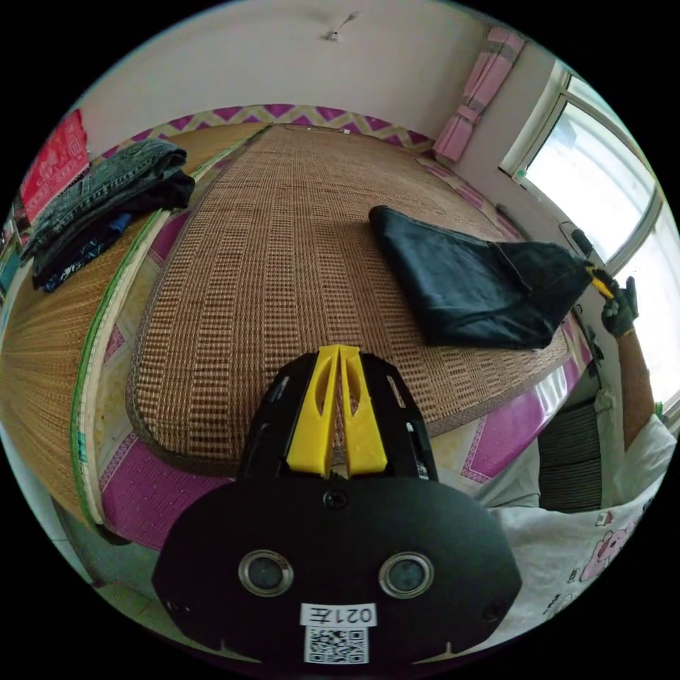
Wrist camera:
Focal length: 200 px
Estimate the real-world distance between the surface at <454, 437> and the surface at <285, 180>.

56.2 centimeters

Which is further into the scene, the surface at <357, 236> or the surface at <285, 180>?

The surface at <285, 180>

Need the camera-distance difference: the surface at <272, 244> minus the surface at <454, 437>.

5.1 centimeters

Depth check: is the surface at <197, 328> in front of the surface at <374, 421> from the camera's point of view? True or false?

False

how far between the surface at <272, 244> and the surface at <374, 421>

26.3 centimeters

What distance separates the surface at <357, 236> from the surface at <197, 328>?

26.5 centimeters

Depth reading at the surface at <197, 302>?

18.3 centimeters

